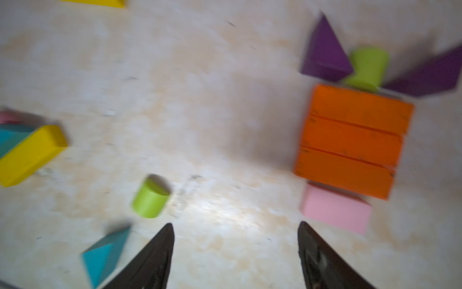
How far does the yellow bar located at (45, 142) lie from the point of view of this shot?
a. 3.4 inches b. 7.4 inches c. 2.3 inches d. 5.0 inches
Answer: b.
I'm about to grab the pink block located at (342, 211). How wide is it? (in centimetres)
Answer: 3.1 centimetres
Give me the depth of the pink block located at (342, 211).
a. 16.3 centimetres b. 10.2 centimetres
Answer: a.
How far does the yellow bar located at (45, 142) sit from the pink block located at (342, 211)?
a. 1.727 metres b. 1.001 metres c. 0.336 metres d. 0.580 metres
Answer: c.
